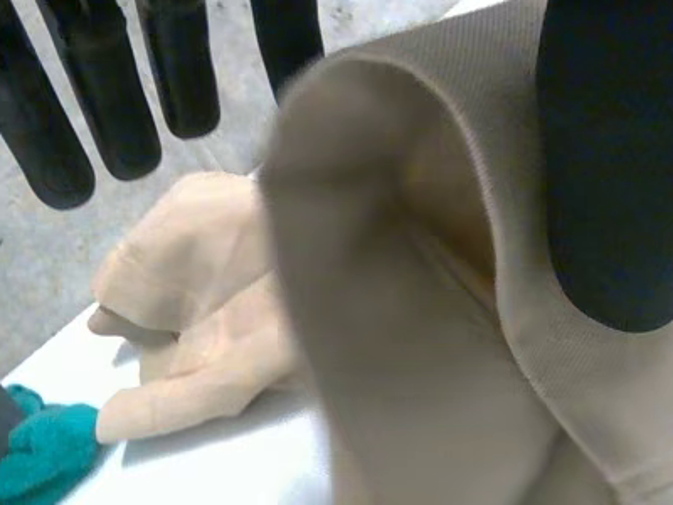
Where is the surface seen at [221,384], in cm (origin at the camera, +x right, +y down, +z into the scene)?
(-5.2, 5.9, 29.2)

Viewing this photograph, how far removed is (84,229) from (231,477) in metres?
0.415

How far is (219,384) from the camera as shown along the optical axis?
0.293m

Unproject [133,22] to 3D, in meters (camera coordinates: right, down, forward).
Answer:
(-0.193, -0.219, 0.618)

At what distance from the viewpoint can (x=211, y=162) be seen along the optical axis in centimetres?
66.8

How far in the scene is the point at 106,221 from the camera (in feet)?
2.047

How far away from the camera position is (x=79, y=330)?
0.571 m

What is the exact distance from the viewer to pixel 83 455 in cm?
31.7

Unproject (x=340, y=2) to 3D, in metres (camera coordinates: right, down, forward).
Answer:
(0.003, -0.268, 0.718)

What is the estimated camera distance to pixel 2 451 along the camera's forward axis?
12.44 inches

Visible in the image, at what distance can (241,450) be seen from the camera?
28.0 centimetres

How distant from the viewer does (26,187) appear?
0.585 meters

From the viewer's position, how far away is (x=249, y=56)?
0.675 meters

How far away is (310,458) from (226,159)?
47.0 centimetres
